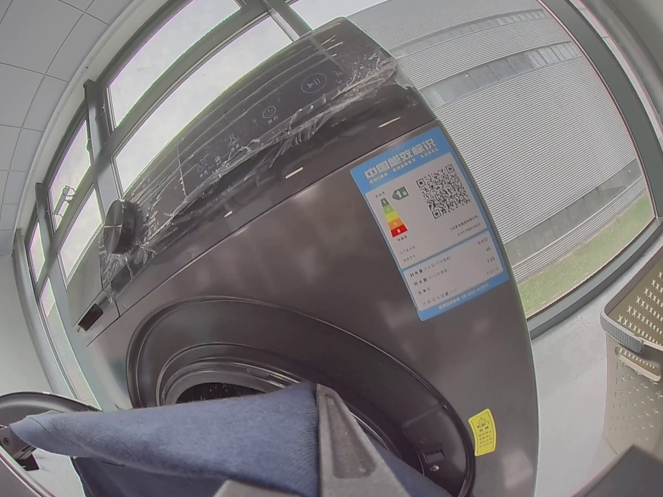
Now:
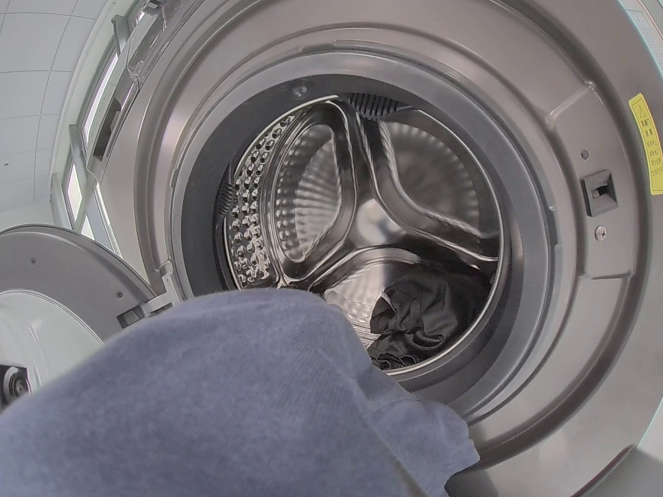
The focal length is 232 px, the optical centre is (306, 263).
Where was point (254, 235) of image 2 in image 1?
hidden
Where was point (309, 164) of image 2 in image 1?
hidden
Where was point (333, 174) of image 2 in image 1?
hidden
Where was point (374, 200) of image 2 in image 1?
hidden
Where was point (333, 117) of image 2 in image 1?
hidden
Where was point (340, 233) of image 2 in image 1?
hidden
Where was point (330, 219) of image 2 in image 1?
hidden
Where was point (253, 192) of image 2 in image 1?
hidden
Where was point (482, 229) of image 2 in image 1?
hidden
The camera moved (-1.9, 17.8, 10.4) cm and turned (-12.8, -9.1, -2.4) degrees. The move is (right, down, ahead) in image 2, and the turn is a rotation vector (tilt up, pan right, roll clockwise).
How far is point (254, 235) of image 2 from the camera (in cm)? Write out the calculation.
In image 1: hidden, so can't triangulate
Estimated depth ~ 49.4 cm
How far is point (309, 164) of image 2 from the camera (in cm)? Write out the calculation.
In image 1: hidden, so can't triangulate
Estimated depth ~ 45.5 cm
